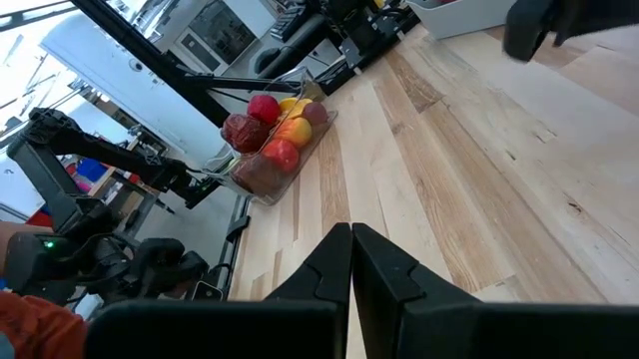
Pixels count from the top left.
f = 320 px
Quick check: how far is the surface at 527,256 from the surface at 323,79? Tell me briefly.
Approximately 62.4 cm.
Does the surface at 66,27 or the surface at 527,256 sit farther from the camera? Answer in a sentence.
The surface at 66,27 is farther.
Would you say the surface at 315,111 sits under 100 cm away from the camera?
Yep
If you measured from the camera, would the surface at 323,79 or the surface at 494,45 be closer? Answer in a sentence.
The surface at 494,45 is closest.
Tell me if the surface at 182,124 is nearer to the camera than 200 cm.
Nope
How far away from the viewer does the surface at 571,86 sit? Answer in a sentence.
That's 30.0 cm.
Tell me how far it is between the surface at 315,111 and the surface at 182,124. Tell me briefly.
Roughly 402.7 cm.
